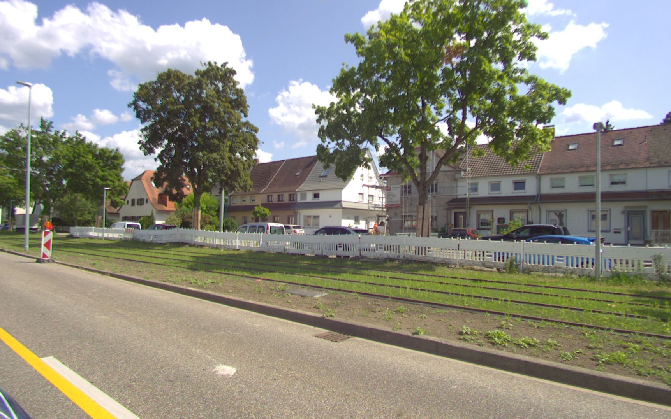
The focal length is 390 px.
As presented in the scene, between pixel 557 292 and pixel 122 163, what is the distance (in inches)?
1558

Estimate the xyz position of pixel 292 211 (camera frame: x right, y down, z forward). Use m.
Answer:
(-5.00, 0.25, 44.46)

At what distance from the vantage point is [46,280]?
31.6 ft

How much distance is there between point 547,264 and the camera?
13.6 metres

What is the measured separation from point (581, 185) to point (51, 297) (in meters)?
31.3

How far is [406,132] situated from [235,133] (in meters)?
13.9

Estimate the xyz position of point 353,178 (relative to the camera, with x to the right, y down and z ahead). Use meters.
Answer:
(0.92, -1.58, 20.35)

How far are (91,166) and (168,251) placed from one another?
19461 mm

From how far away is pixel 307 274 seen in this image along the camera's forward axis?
40.8ft

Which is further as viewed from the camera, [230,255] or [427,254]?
[230,255]

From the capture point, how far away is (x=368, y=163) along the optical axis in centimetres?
2100

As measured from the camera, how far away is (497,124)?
16.2 m

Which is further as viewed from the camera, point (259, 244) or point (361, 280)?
point (259, 244)

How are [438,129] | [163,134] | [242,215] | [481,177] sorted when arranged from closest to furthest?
[438,129] → [163,134] → [481,177] → [242,215]

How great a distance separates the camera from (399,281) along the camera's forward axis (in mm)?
10796

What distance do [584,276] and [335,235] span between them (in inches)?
398

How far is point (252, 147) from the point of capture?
27.8 m

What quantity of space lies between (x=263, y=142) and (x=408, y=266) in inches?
738

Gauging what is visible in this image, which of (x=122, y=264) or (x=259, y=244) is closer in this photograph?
(x=122, y=264)

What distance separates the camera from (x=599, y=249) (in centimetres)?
1147

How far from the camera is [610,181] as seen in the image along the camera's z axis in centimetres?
2738

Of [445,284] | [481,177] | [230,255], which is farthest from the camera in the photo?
[481,177]

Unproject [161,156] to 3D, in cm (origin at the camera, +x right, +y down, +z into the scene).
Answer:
(-1279, -379, 2805)
